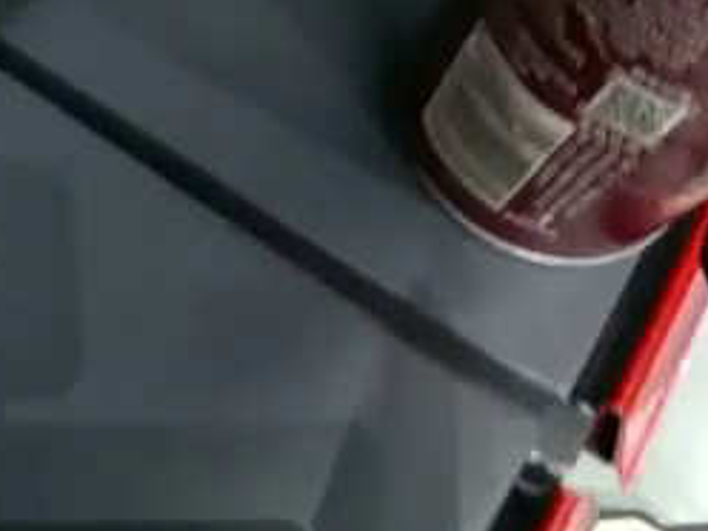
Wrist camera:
nearer the camera, the spot at 298,84 or the spot at 626,52: the spot at 626,52
spatial distance the spot at 569,304 to the spot at 649,338: 1.9 centimeters
lens-to-spot at 204,395 distance: 17.3 centimeters
